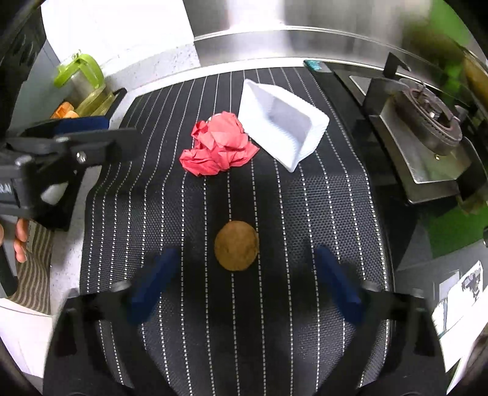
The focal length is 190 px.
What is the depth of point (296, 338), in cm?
10.2
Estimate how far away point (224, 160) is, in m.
0.137
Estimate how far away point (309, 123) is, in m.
0.121
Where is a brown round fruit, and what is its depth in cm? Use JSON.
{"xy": [236, 248], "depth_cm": 12.3}
